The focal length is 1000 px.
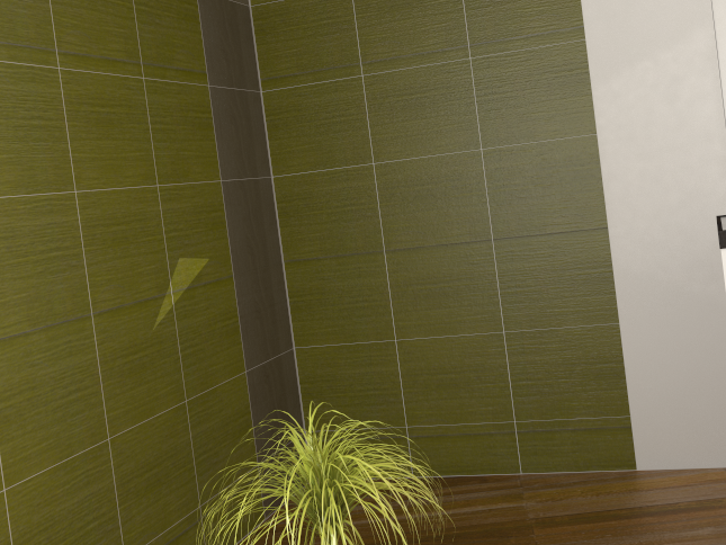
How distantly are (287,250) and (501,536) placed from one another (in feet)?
5.70

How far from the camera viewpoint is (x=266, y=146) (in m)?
4.80

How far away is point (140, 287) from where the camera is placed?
3.68m

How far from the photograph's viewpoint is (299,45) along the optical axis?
186 inches

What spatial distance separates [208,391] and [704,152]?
90.3 inches

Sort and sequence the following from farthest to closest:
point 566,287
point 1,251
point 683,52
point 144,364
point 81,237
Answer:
1. point 566,287
2. point 683,52
3. point 144,364
4. point 81,237
5. point 1,251

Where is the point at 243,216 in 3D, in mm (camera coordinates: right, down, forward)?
(-537, -253, 4516)

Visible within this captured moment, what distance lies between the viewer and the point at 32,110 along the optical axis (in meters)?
3.19

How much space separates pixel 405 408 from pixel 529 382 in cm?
61

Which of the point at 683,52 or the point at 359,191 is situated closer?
the point at 683,52

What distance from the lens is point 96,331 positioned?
11.2ft

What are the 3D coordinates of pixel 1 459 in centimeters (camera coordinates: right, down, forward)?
(-104, 53, 295)

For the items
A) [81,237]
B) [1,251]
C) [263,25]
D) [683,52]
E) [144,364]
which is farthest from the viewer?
[263,25]

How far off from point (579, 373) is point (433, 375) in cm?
67

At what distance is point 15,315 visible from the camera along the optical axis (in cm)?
304

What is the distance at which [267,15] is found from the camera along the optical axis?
4.75m

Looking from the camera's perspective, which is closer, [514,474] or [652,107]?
[652,107]

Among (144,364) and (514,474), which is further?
(514,474)

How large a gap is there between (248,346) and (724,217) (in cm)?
210

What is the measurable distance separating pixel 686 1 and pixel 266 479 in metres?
2.76

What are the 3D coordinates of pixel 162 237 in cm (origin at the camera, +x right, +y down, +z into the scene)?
(-77, -14, 386)

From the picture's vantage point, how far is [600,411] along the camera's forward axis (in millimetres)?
4451

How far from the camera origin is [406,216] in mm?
4640
